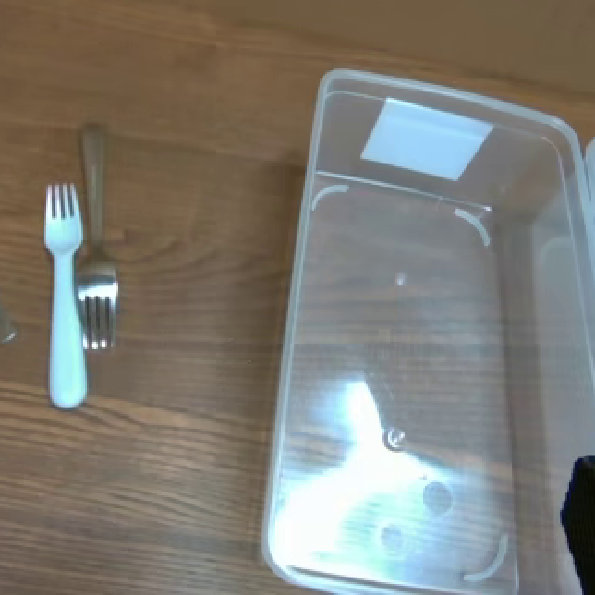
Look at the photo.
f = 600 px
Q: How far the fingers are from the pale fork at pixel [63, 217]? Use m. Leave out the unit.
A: 0.37
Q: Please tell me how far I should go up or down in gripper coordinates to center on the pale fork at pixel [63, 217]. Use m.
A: down: 0.08
